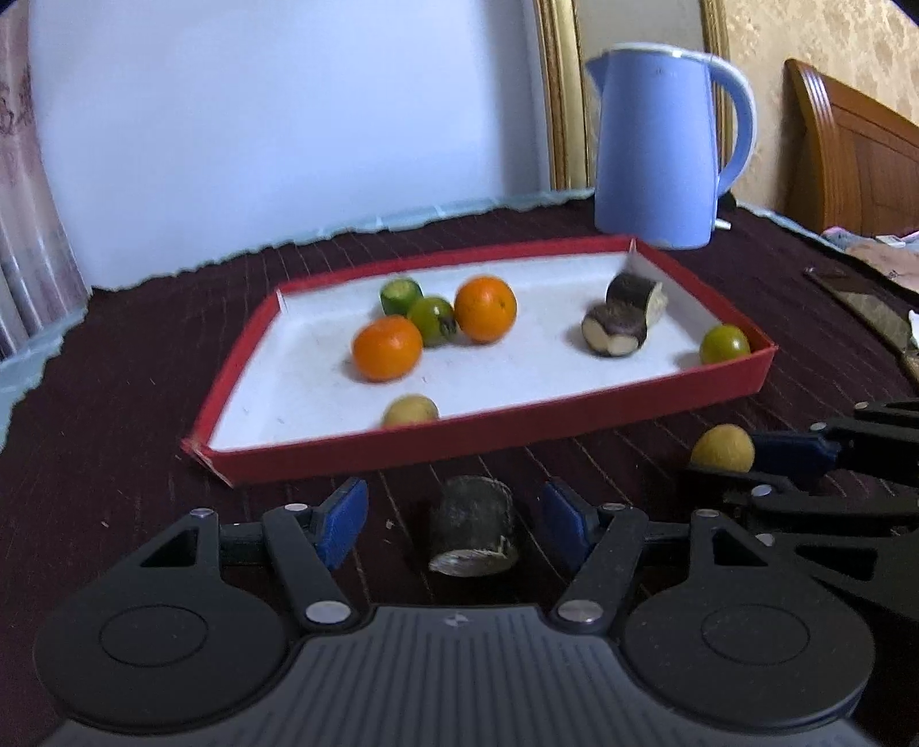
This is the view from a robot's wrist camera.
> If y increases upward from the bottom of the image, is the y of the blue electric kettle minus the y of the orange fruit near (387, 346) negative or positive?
positive
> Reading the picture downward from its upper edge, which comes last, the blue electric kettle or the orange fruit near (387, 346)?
the orange fruit
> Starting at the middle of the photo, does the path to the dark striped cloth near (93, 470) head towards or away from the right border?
away from
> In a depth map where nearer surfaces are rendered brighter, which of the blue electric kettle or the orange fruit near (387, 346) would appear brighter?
the orange fruit
